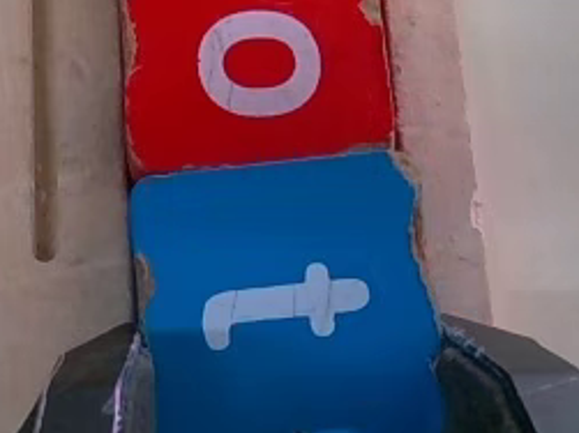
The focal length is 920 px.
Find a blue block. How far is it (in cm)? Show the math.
Location: (289, 314)
Edge pixels: (143, 325), (428, 295)
Size in pixels = √((428 − 143)² + (325 − 295)²) = 287 px
Physical size ≈ 2.9 cm
Distance = focal length × physical size ÷ size in pixels = 920 × 2.9 ÷ 287 = 9.3 cm
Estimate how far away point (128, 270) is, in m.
0.10
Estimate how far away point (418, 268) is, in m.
0.09
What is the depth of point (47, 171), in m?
0.11
